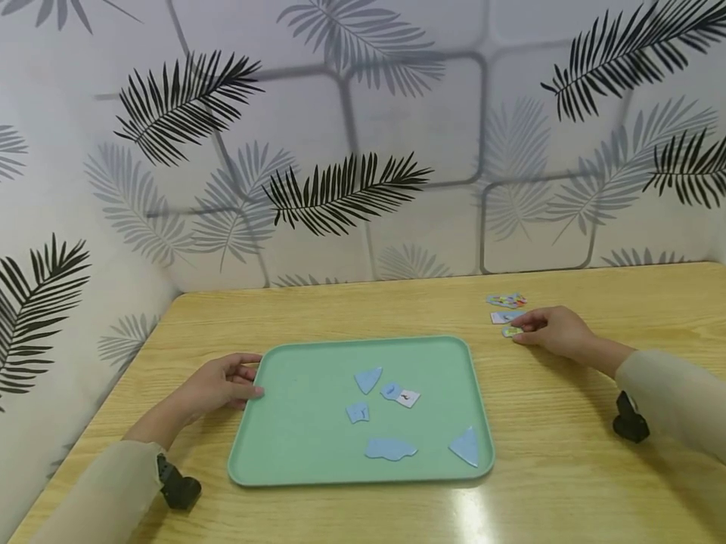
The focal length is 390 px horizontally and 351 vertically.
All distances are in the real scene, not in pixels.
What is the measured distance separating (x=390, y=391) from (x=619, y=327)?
0.354 metres

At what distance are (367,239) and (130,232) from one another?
39.0cm

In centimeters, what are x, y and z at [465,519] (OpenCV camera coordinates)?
(10.3, 27.7, 38.8)

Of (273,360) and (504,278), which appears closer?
(273,360)

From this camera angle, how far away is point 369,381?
21.14 inches

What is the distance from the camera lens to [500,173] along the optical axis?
0.596 metres

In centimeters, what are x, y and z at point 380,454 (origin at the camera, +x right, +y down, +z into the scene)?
(2.1, 23.5, 45.1)

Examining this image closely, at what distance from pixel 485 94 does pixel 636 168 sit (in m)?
0.275

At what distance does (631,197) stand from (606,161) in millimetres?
90

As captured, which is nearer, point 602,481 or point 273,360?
point 602,481

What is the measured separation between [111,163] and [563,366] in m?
0.732

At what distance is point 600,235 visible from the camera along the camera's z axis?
651mm

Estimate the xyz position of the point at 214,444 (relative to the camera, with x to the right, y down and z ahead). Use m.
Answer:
(-0.185, 0.240, 0.497)

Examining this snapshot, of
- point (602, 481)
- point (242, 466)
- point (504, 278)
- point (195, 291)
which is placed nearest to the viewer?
point (602, 481)

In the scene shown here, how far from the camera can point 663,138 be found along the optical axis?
1.814ft

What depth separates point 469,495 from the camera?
40.7 centimetres

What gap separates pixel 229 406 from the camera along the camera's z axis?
21.03 inches

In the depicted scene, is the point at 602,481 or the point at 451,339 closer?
the point at 602,481

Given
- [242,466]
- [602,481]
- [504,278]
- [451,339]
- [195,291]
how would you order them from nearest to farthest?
1. [602,481]
2. [242,466]
3. [451,339]
4. [504,278]
5. [195,291]

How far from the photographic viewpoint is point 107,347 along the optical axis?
61.6 centimetres

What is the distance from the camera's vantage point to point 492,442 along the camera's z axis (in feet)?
1.443

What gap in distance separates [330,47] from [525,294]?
1.649 ft

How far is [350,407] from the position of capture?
0.508m
